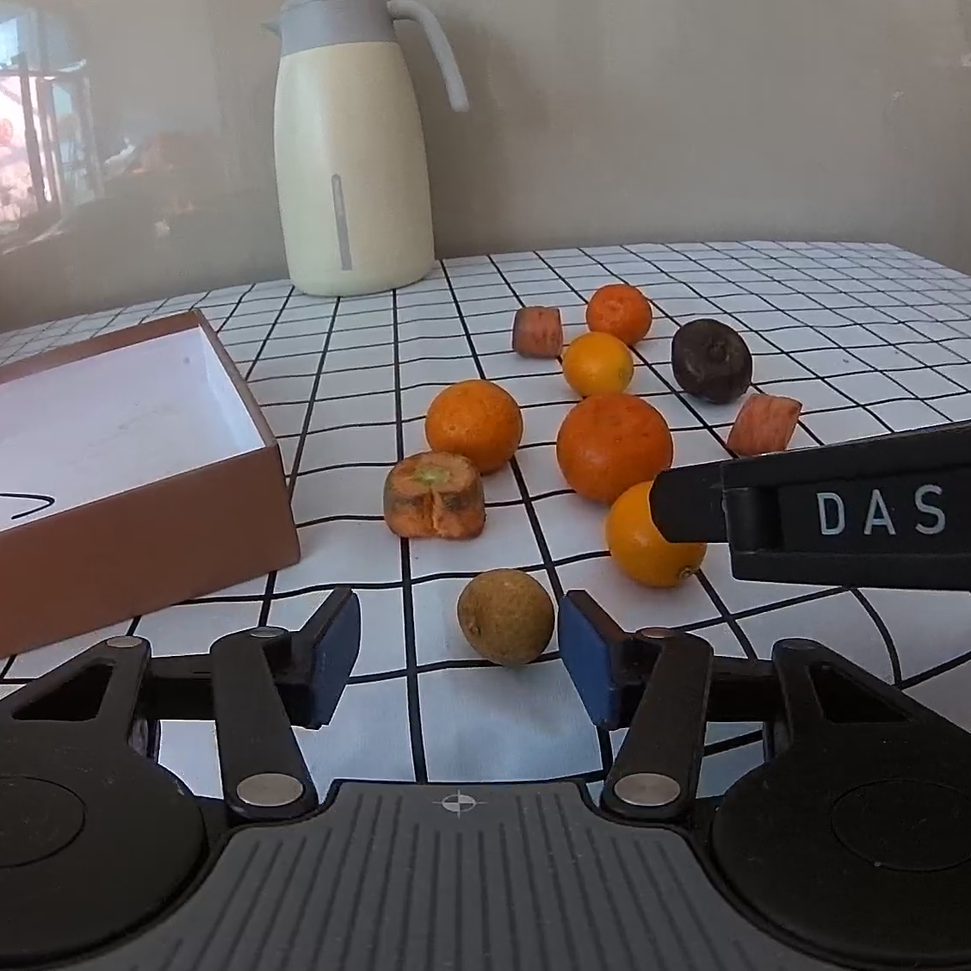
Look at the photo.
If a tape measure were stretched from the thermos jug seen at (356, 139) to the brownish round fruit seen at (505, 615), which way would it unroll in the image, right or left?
Right
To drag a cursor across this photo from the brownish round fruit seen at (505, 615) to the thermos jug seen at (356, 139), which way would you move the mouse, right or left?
Left
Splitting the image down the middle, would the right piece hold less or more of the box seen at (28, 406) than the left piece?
Less
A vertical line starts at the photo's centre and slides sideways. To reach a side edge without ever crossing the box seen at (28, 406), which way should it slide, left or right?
Right
